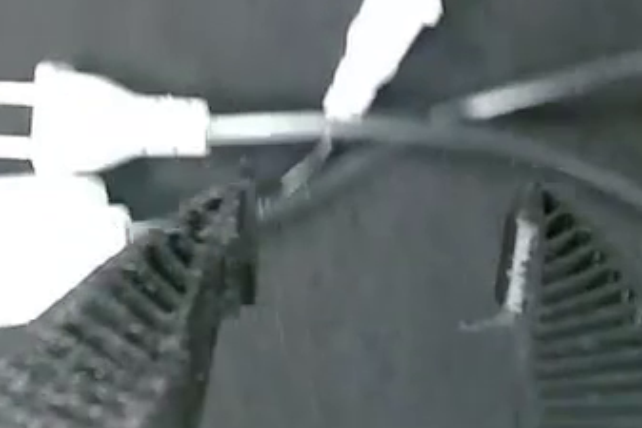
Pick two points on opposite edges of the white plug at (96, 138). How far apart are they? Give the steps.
Actual size ~ 2.2 cm
Endpoints: (96, 77), (96, 172)
Apparent size = 172 - 77 = 95 px
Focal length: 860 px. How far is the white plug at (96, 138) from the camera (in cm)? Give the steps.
Depth = focal length * actual size / apparent size = 860 * 2.2 / 95 = 19.9 cm
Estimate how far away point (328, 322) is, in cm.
20.3
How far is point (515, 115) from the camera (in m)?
0.197
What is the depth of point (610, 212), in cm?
19.6
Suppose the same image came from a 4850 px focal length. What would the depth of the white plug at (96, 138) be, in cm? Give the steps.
Depth = focal length * actual size / apparent size = 4850 * 2.2 / 95 = 112.3 cm
